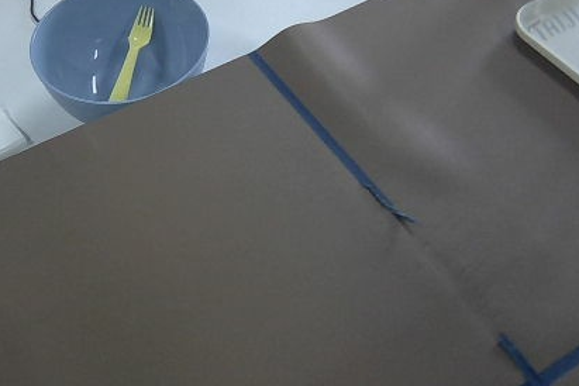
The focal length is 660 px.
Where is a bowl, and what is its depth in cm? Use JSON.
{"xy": [79, 42], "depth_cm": 75.9}
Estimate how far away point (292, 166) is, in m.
0.589
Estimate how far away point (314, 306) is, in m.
0.510
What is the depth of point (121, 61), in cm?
76.6
